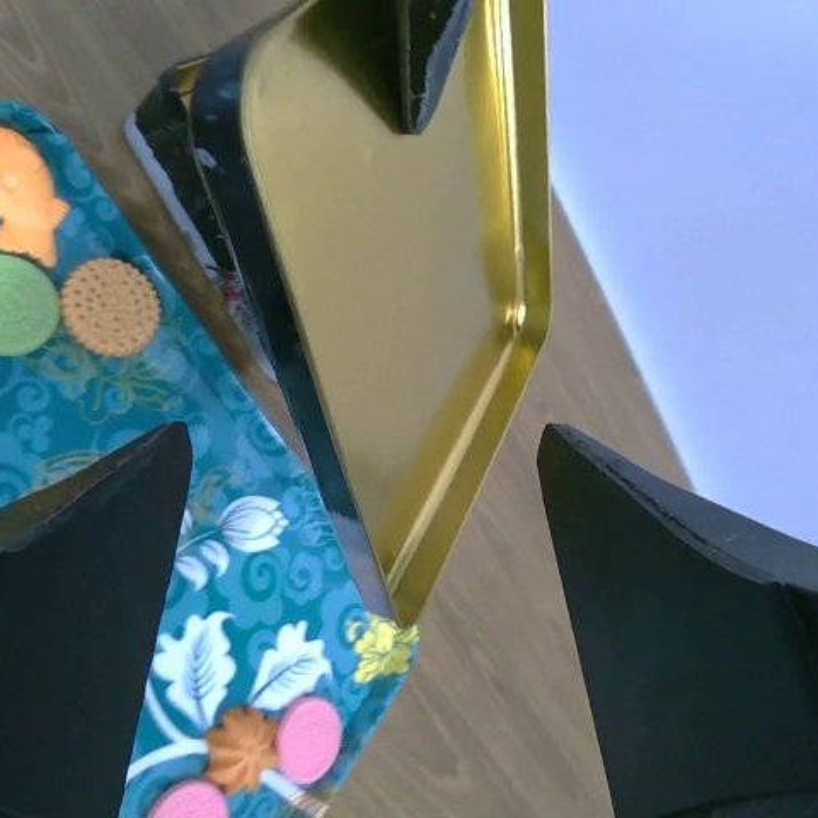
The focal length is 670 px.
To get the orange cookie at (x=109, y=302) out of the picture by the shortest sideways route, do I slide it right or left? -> left
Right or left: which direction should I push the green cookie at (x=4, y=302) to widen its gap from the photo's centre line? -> left
